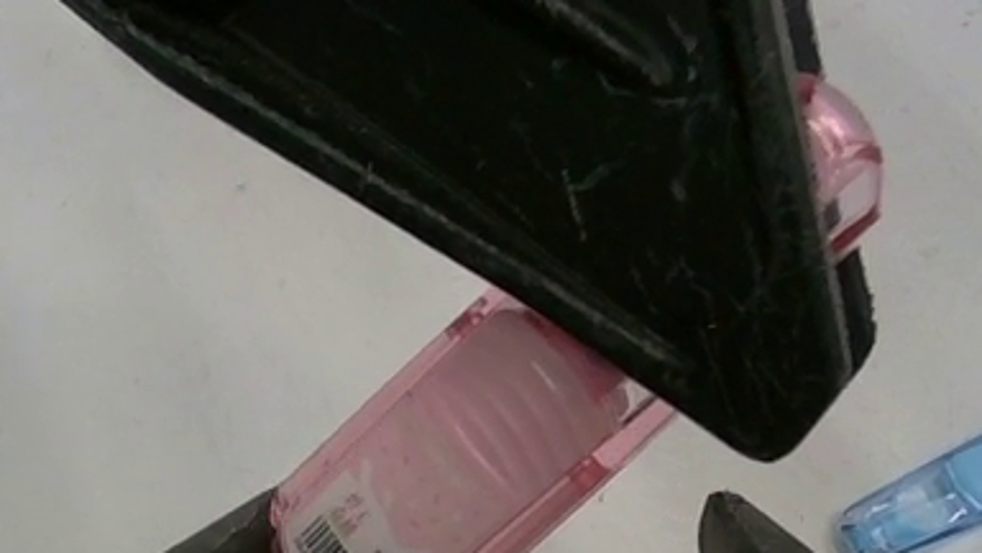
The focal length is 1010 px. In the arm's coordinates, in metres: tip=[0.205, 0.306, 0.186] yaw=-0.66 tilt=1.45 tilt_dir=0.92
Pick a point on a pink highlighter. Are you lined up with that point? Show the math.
Pink highlighter: pixel (507, 421)
Going straight down, the gripper lands at: (502, 515)
Gap right in the image: about 0.006 m
Gap up in the image: about -0.009 m (measured in the arm's xy plane; from this camera angle, the point appears above the landing spot)
Image right, in the arm's axes = (cos(yaw), sin(yaw)) = (cos(-0.66), sin(-0.66)) = (0.790, -0.613)
Image up, in the arm's axes = (-sin(yaw), cos(yaw)) = (0.613, 0.790)
Move = gap right * image right + gap up * image up = 0.006 * (0.790, -0.613) + (-0.009) * (0.613, 0.790) = (-0.001, -0.011) m
New position = tip + move = (0.205, 0.306) + (-0.001, -0.011) = (0.204, 0.295) m
Distance to move = sqrt((-0.001)^2 + (-0.011)^2) = 0.011 m
Lined up (within 0.02 m)? 0.011 < 0.02, so yes
